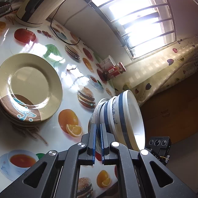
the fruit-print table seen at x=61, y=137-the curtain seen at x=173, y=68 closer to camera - the fruit-print table
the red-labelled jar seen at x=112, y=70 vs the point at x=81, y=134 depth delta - 281 millimetres
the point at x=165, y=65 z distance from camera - 561 millimetres
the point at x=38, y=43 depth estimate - 211 millimetres
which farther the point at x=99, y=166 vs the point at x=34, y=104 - the point at x=99, y=166
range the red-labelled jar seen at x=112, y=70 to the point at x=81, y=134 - 405 millimetres
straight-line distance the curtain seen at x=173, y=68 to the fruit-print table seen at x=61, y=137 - 851 millimetres
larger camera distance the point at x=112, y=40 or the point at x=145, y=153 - the point at x=112, y=40
